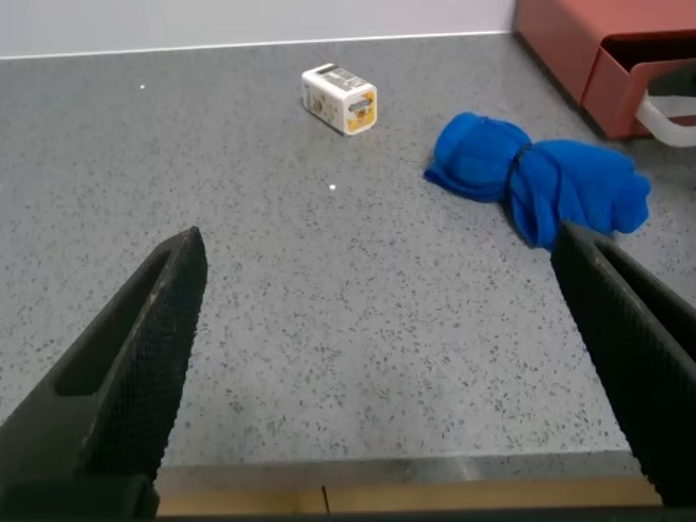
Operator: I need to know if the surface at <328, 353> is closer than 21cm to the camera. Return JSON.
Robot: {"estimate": false}
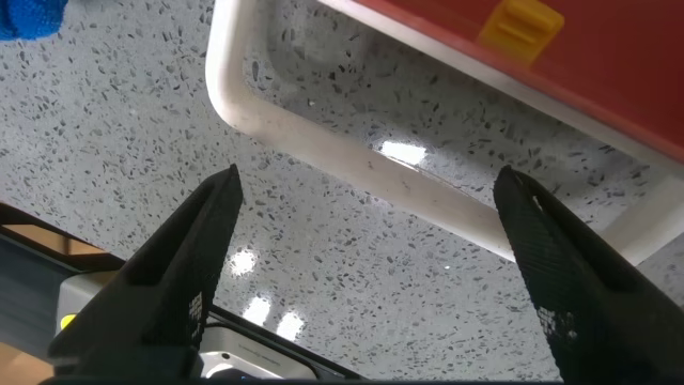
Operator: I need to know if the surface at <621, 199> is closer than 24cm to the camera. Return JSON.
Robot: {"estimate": true}
